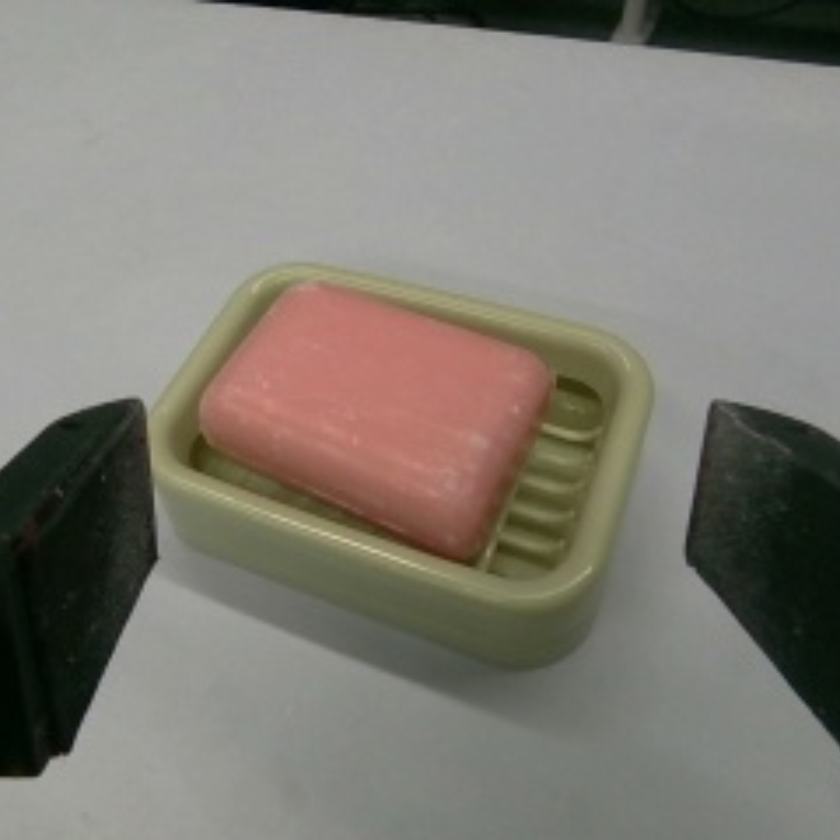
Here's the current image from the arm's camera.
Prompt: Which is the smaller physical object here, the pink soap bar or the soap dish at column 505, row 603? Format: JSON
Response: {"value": "pink soap bar"}

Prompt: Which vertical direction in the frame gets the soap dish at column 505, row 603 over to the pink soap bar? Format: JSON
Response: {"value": "up"}

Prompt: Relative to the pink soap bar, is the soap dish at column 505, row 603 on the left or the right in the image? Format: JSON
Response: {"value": "right"}

